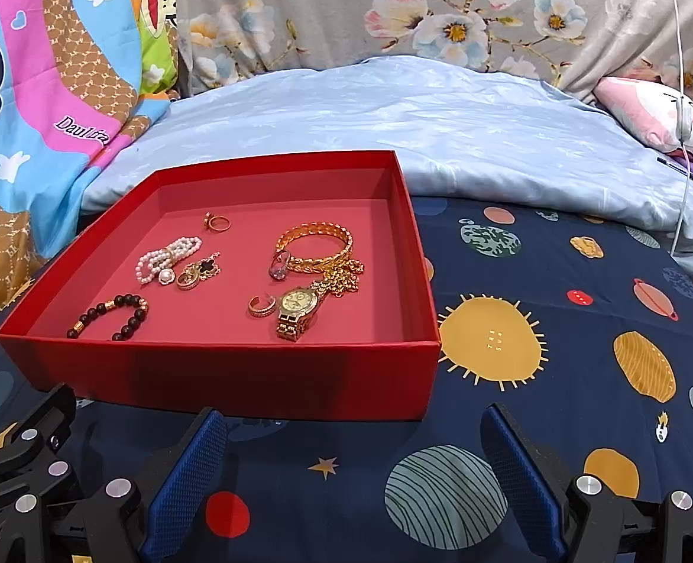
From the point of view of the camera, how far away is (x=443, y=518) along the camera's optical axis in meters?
0.11

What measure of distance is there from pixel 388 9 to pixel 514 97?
1.420 feet

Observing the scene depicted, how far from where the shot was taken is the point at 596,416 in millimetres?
144

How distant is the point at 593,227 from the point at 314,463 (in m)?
0.35

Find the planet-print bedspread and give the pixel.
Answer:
[559, 450]

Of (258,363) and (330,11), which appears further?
(330,11)

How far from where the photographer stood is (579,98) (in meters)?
0.84

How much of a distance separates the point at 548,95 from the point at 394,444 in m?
1.07

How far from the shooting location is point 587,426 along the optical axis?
0.461 ft

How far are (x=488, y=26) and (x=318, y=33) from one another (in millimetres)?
488

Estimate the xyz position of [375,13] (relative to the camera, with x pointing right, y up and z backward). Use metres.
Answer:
(0.077, 0.770, -0.837)

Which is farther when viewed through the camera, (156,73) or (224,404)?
(156,73)

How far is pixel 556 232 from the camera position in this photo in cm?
29.7

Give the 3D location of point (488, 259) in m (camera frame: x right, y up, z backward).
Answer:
(0.105, 0.018, -0.258)

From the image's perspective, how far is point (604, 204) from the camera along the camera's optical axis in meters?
0.31

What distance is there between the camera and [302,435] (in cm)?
14.8

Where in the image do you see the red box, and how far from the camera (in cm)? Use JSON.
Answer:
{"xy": [234, 373], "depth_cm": 13.5}

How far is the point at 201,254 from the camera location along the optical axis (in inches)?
10.95

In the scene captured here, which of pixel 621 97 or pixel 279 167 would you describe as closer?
pixel 279 167
